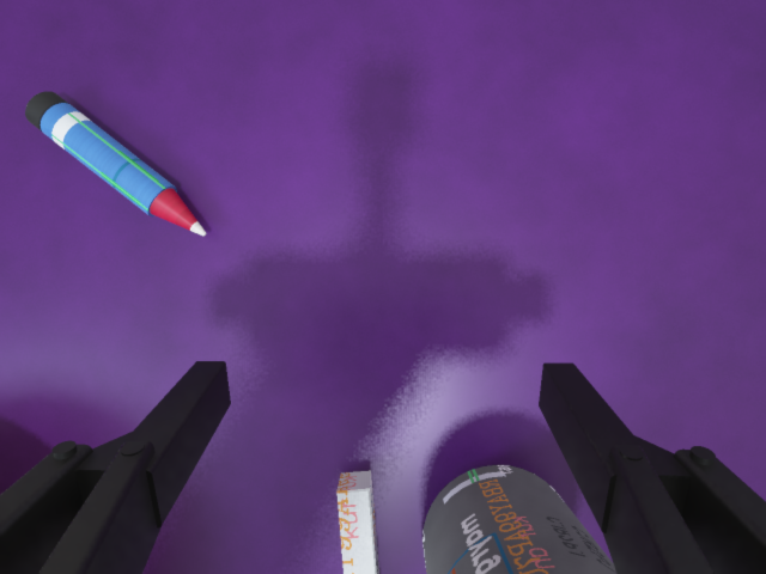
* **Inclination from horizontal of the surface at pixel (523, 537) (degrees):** 90
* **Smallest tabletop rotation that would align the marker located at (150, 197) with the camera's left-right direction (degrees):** 38
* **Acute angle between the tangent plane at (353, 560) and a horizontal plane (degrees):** 0
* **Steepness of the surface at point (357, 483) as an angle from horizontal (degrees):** 89
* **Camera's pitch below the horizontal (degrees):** 89
